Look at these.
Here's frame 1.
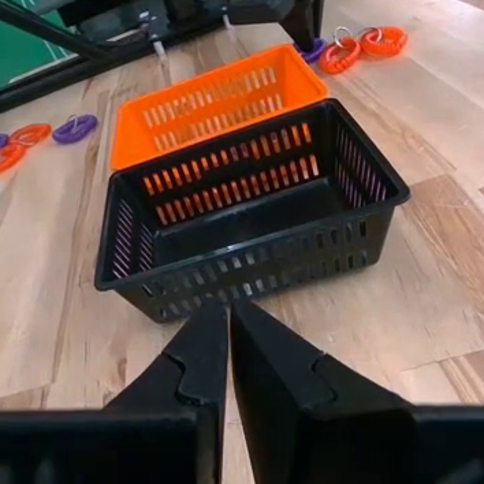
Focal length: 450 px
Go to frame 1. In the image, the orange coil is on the right.
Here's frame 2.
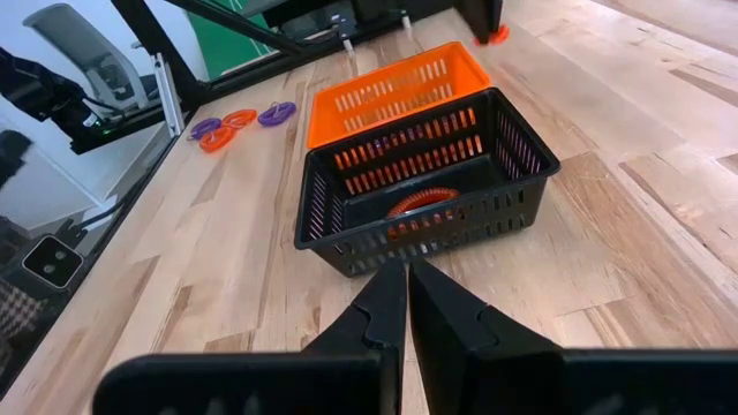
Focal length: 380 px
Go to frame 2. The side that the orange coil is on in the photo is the left.
